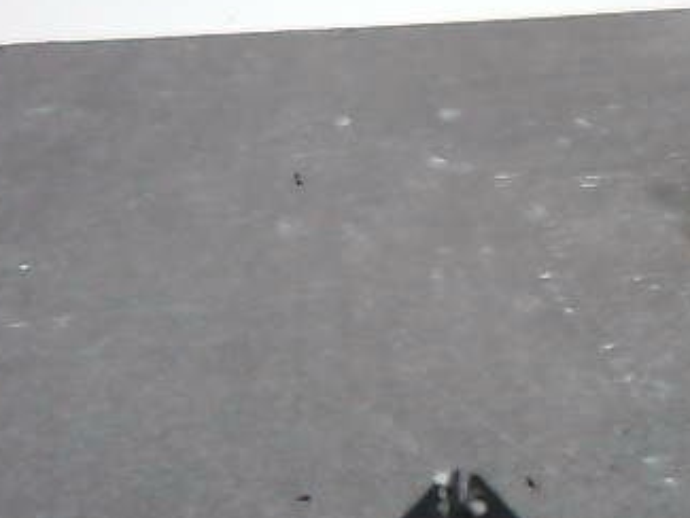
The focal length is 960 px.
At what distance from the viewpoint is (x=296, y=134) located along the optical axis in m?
0.573

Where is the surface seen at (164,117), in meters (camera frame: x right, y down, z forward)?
(-0.108, -0.085, 0.609)

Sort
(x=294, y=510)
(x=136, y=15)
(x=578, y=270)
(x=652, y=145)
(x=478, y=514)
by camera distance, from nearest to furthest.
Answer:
(x=478, y=514), (x=294, y=510), (x=578, y=270), (x=652, y=145), (x=136, y=15)

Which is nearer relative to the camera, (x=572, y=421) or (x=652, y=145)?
(x=572, y=421)

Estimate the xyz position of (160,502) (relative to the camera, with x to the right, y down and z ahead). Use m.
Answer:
(-0.057, 0.076, 0.307)

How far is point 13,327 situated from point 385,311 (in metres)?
0.149

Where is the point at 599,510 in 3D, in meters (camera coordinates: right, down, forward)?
(0.078, 0.077, 0.287)

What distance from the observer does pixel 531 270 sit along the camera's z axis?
41.9 cm

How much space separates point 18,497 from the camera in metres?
0.315

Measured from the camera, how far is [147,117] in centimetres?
61.0

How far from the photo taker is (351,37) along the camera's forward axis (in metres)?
0.734

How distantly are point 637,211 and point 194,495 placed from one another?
0.265 meters

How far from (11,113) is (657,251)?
1.331ft

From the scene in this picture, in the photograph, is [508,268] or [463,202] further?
[463,202]

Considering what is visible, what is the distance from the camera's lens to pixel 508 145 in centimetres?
54.4

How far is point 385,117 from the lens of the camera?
590mm

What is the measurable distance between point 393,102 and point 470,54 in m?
0.108

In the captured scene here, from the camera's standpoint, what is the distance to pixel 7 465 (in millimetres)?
329

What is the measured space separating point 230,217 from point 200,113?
149 millimetres

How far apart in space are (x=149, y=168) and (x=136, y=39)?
24.7cm

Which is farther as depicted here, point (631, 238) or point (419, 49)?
point (419, 49)

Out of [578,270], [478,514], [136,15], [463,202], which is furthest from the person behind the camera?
[136,15]

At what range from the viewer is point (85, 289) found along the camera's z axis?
42.8 centimetres
